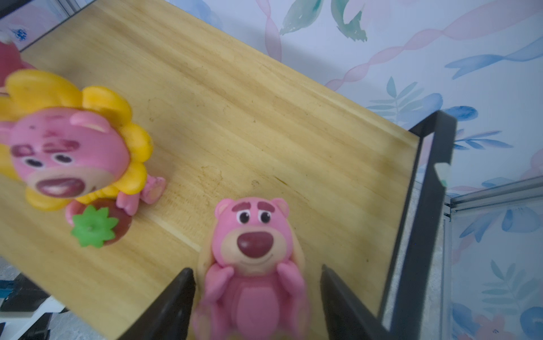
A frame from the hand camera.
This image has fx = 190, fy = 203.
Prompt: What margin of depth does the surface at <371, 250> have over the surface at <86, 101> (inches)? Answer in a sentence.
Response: It's 1.6 inches farther away.

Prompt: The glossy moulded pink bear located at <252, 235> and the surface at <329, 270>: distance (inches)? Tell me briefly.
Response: Somewhere around 1.5 inches.

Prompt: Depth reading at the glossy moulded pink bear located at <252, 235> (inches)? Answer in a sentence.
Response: I'd estimate 3.2 inches.

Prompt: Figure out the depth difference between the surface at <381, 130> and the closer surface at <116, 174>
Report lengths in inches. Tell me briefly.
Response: Close to 2.5 inches.

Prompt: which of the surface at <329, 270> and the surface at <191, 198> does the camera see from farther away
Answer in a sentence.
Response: The surface at <191, 198> is farther.

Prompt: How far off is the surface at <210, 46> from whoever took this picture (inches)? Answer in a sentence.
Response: It's about 6.3 inches away.

